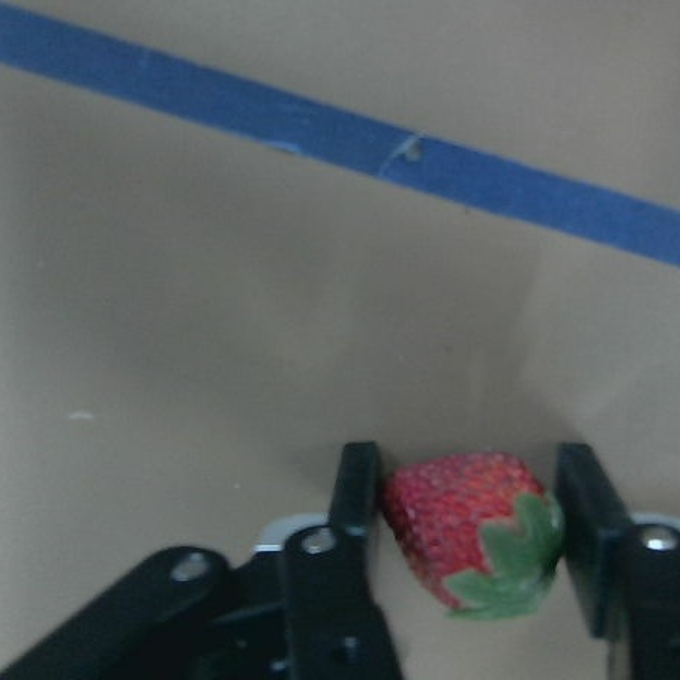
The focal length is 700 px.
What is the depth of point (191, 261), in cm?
13.1
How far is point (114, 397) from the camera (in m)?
0.14
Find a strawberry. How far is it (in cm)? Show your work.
Position in the image: (476, 526)
Opposite edges: (459, 455), (497, 617)
Apparent size = √((497 − 459)² + (617 − 455)²) = 166 px
Real size ≈ 3.0 cm
Distance = focal length × real size / apparent size = 700 × 3.0 / 166 = 12.7 cm
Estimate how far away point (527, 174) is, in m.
0.12
